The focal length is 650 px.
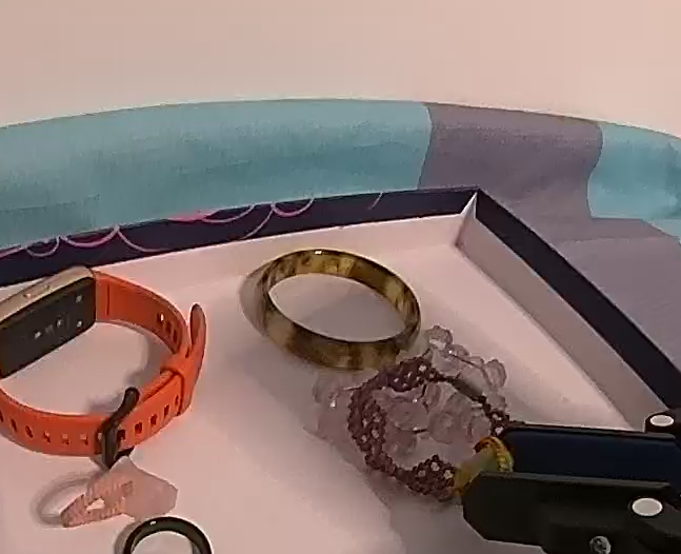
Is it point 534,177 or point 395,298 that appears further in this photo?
point 534,177

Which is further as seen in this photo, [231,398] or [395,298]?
[395,298]

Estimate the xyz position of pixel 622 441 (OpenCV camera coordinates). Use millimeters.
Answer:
(76, 38, 155)

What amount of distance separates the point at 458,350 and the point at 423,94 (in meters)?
0.190

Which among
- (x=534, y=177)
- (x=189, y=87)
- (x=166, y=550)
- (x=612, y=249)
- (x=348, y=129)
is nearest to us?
(x=166, y=550)

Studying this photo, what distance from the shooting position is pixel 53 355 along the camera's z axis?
19.4cm

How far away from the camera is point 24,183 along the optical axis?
9.62 inches

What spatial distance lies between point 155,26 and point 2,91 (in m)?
0.071

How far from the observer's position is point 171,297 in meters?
0.227

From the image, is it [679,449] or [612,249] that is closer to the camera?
[679,449]

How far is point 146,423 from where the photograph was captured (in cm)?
16.9

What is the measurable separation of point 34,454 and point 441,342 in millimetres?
137

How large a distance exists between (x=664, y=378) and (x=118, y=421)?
7.79 inches

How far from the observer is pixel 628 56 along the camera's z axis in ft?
1.465

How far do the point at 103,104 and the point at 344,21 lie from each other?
0.128m

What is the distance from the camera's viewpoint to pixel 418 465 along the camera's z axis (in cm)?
18.5

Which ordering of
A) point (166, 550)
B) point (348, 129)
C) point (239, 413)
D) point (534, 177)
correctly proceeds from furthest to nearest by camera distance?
1. point (534, 177)
2. point (348, 129)
3. point (239, 413)
4. point (166, 550)

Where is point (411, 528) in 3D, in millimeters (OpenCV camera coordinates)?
(22, 69, 173)

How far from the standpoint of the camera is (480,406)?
8.19 inches

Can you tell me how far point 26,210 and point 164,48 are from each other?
95mm

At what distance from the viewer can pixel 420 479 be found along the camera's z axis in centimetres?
18.3

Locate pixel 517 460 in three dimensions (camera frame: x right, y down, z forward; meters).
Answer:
(0.049, 0.047, 0.166)

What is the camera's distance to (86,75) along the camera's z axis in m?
0.259
